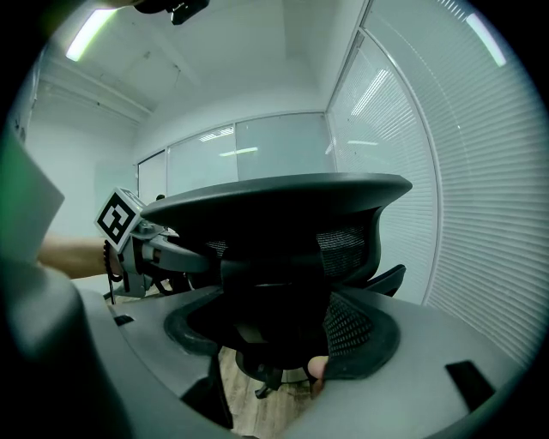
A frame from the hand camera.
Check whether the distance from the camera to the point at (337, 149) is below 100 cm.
no
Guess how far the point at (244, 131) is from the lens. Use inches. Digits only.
62.6
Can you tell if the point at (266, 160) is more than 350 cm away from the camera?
no
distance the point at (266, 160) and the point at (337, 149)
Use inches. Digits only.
35.9
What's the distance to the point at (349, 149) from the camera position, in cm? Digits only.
113.0
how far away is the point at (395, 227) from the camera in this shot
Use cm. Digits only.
67.1
